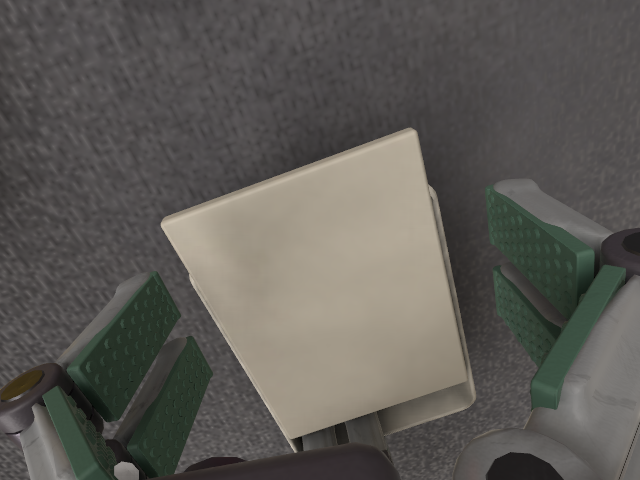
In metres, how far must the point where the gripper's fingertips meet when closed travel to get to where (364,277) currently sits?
0.043

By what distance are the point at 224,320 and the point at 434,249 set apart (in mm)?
103

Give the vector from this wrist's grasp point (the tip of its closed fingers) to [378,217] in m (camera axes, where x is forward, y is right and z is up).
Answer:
(0.026, 0.021, 0.028)

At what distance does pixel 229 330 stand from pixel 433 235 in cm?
10.5

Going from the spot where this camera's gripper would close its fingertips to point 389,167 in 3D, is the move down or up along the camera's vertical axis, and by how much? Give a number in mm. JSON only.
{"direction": "up", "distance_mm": 48}

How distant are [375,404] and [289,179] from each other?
0.465 feet

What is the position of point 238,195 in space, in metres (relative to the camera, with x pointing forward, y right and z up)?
(0.150, -0.033, 0.018)

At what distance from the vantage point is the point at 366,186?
154 millimetres

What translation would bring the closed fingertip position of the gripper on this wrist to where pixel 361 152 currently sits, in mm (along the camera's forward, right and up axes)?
(13, 12, 53)

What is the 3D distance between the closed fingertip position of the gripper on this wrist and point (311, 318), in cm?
5.1

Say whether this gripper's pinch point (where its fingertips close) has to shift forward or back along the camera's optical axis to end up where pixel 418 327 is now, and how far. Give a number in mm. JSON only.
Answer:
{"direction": "forward", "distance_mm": 57}

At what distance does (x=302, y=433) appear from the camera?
0.716 ft

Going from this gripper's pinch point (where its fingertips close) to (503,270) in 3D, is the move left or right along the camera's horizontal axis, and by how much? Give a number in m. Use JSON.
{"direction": "right", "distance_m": 0.057}

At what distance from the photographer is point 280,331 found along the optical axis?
0.183 m

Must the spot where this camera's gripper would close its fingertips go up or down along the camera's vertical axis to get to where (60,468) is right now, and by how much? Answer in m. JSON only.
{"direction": "down", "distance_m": 0.021}

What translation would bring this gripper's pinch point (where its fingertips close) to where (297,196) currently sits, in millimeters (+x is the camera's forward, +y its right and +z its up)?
(18, -13, 36)

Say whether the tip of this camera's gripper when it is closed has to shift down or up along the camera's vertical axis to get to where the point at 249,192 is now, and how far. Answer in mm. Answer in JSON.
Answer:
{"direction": "up", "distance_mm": 38}

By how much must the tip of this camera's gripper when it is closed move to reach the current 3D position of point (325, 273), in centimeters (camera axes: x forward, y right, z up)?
(3.6, -0.1, 0.3)

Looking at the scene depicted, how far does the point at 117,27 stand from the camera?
0.552 feet

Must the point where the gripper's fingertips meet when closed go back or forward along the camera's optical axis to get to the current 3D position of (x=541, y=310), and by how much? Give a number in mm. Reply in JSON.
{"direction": "back", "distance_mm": 30}
